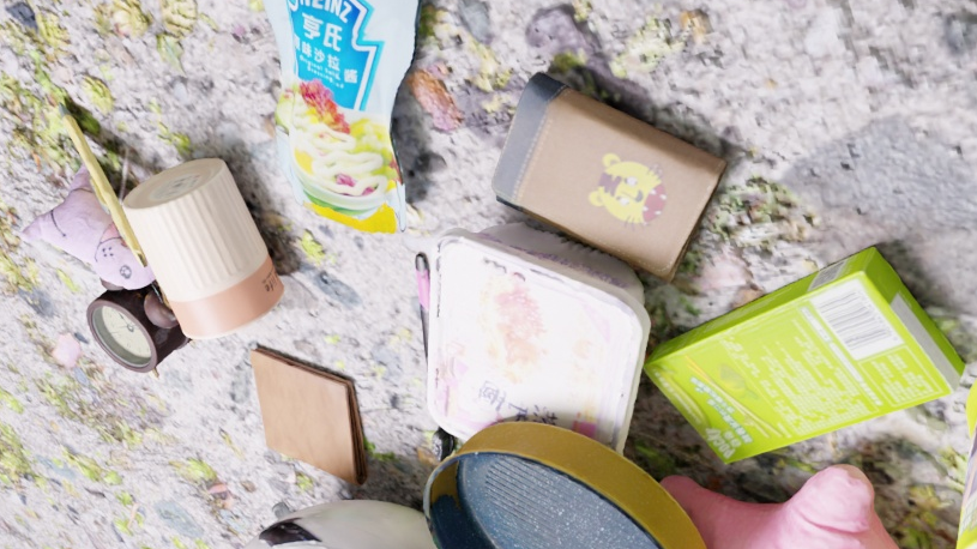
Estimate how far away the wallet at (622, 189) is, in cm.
60.3
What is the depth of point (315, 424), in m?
0.911
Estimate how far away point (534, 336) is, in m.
0.657
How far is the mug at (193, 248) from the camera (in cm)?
80.5
